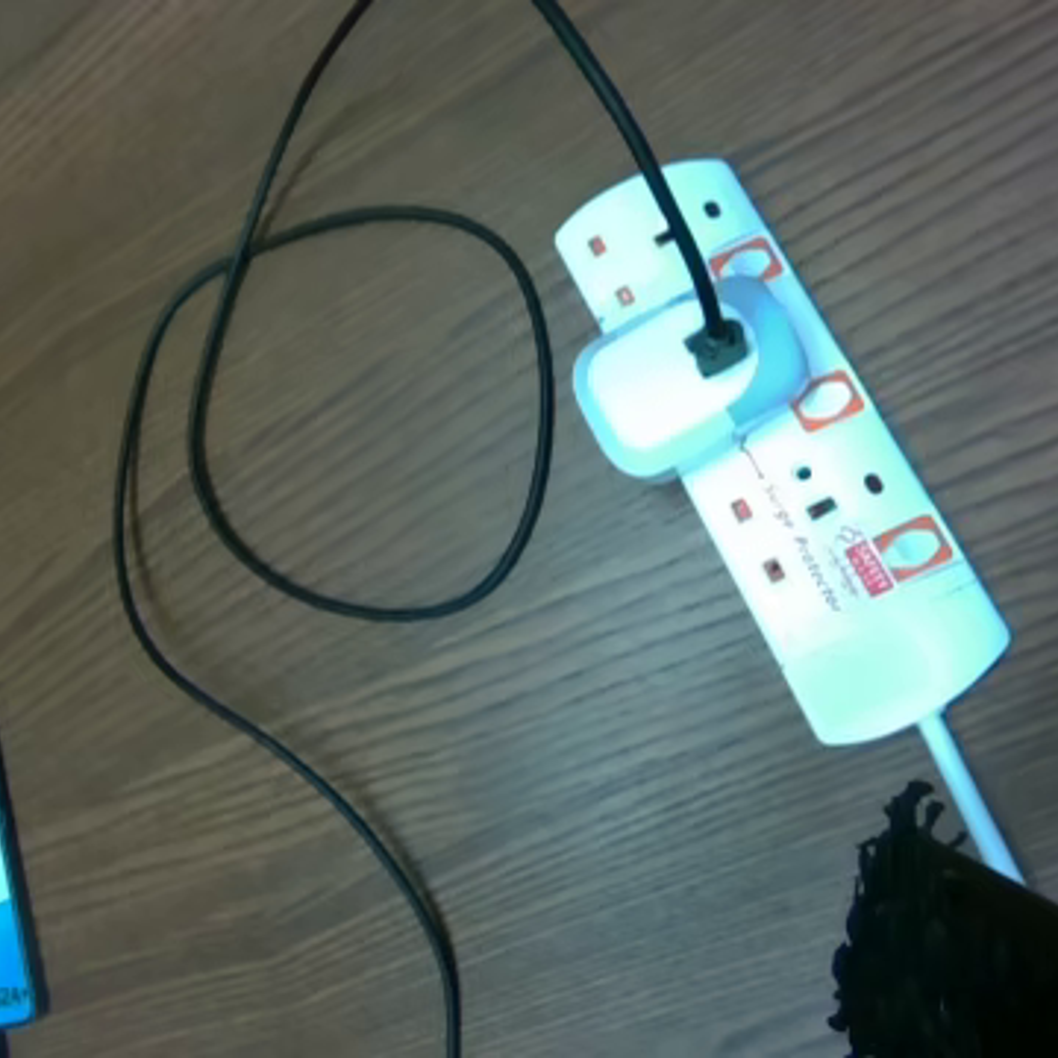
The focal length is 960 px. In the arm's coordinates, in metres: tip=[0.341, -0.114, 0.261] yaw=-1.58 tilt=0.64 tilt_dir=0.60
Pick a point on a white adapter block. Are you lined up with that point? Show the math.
White adapter block: at (648, 409)
Where the gripper would land if lowered straight down: (699, 678)
Gap right in the image ≈ -0.008 m
Gap up in the image ≈ 0.089 m
Image right, in the arm's axes = (cos(yaw), sin(yaw)) = (cos(-1.58), sin(-1.58)) = (-0.009, -1.000)
Image up, in the arm's axes = (-sin(yaw), cos(yaw)) = (1.000, -0.009)
Move = gap right × image right + gap up × image up = -0.008 × (-0.009, -1.000) + 0.089 × (1.000, -0.009) = (0.089, 0.007) m
New position = tip + move = (0.341, -0.114) + (0.089, 0.007) = (0.430, -0.107) m
Length of the move = √(0.089² + 0.007²) = 0.089 m
Lined up (within 0.02 m)? 0.089 ≥ 0.02, so no
